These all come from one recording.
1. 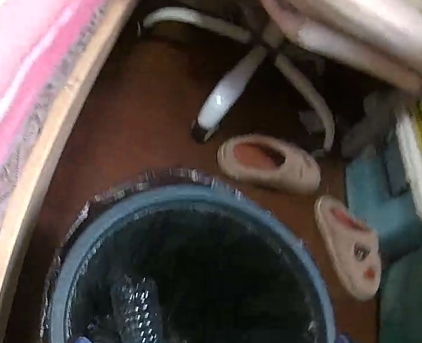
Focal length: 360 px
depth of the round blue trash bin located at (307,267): 34.1 cm.
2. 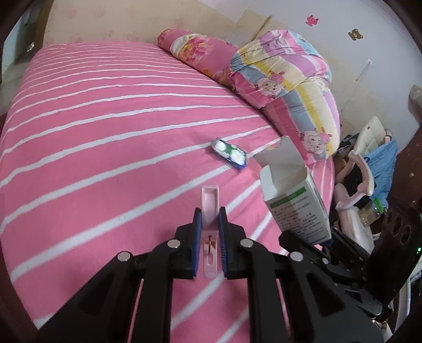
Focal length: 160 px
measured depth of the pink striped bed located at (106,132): 22.8 cm.
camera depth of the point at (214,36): 143.2 cm.
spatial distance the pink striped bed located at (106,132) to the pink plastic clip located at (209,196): 22.1 cm.
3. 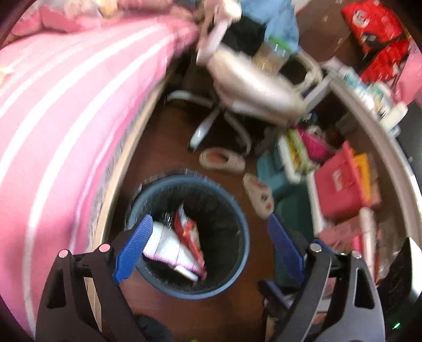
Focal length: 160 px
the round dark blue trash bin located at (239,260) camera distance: 32.1 cm.
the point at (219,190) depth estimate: 38.8 cm.
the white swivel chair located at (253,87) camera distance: 44.5 cm.
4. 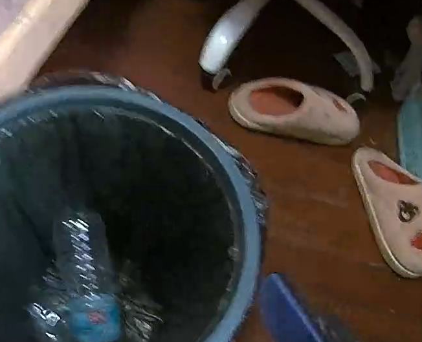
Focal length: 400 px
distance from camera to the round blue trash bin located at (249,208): 30.4 cm.
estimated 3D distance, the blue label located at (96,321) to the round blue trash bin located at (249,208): 24.9 cm.
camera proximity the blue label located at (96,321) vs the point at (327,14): The blue label located at (96,321).
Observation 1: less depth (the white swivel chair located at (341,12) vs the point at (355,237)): The white swivel chair located at (341,12).
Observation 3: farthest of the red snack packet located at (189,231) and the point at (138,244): The red snack packet located at (189,231).
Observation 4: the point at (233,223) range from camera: 30.5 cm.
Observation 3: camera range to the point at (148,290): 41.5 cm.
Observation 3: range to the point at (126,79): 24.8 cm.
